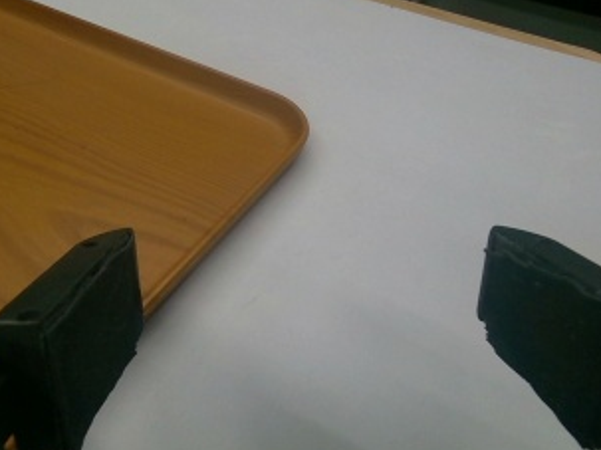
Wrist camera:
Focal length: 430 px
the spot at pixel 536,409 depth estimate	5.9 inches
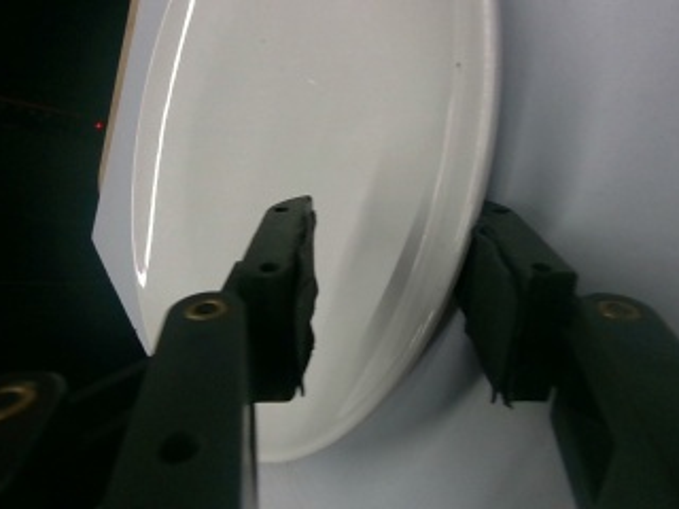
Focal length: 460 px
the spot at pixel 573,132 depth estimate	3.5 inches
